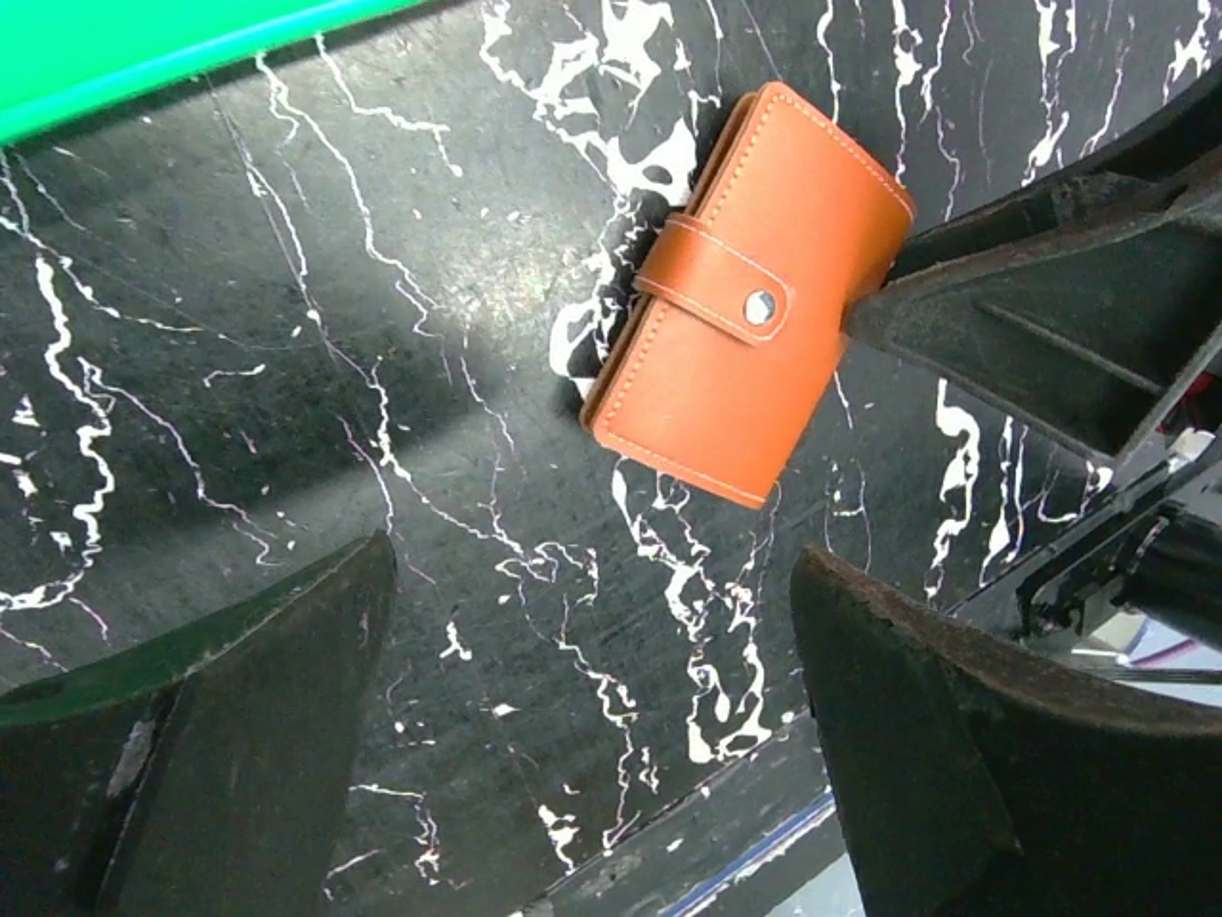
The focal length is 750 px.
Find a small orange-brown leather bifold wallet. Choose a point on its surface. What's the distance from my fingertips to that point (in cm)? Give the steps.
Where the fingertips would meet: at (588, 559), depth ≈ 14.9 cm
Small orange-brown leather bifold wallet: at (791, 230), depth ≈ 20.3 cm
Ahead = object depth - fingertip depth = 20.3 - 14.9 = 5.4 cm
Right of the fingertips ≈ 5.5 cm
Down from the fingertips ≈ -8.2 cm
Distance = √(ahead² + right² + down²) = √(5.4² + 5.5² + (-8.2)²) = 11.3 cm
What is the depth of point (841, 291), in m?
0.22
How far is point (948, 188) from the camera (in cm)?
25.4
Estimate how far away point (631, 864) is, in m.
0.31
